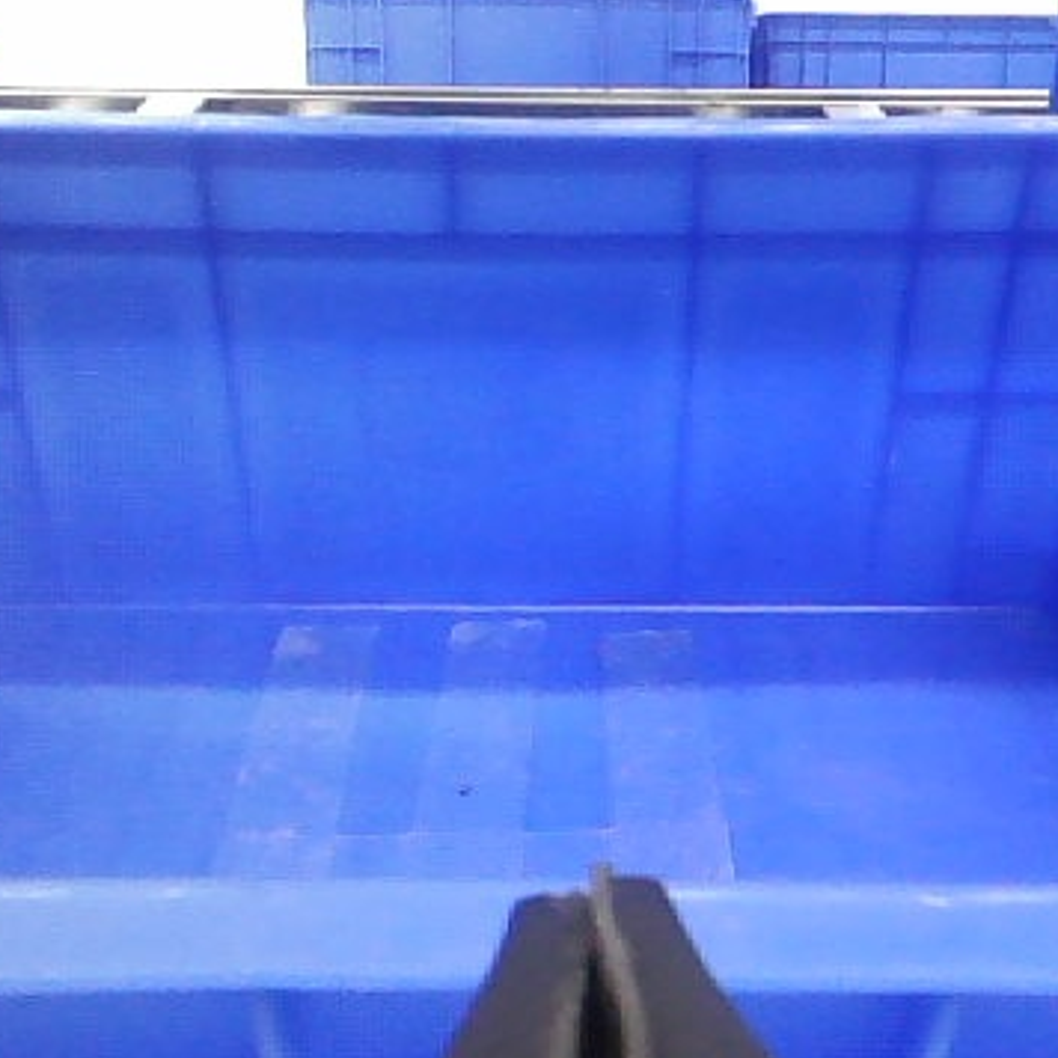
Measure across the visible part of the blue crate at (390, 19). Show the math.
True size ≈ 43.1 cm
Edge pixels: (307, 20), (749, 23)
Size in pixels = √((749 - 307)² + (23 - 20)²) = 442 px
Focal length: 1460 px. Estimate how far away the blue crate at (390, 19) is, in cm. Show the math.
Distance from the camera = focal length × true size / size in pixels = 1460 × 43.1 / 442 = 142.4 cm
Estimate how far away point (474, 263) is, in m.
0.425
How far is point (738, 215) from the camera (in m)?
0.420
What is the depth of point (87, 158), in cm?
41.0
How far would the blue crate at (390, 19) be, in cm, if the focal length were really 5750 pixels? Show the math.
Distance from the camera = focal length × true size / size in pixels = 5750 × 43.1 / 442 = 560.7 cm
